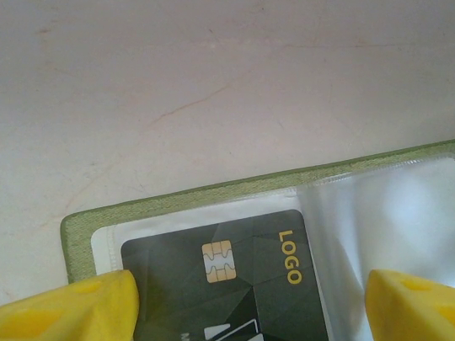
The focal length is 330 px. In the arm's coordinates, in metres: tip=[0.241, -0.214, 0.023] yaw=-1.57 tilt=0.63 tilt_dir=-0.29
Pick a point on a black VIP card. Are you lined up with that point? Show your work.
Black VIP card: at (228, 289)
Spot straight below the gripper: (246, 283)
Error right in the picture ≈ -0.005 m
Error up in the picture ≈ -0.002 m
Picture right, in the arm's axes = (cos(yaw), sin(yaw)) = (cos(-1.57), sin(-1.57)) = (0.001, -1.000)
Picture up, in the arm's axes = (-sin(yaw), cos(yaw)) = (1.000, 0.001)
Move = error right × picture right + error up × picture up = -0.005 × (0.001, -1.000) + (-0.002) × (1.000, 0.001) = (-0.002, 0.005) m
New position = tip + move = (0.241, -0.214) + (-0.002, 0.005) = (0.239, -0.209) m
Distance to move = √((-0.002)² + 0.005²) = 0.005 m
Lined up (within 0.02 m)? 0.005 < 0.02, so yes
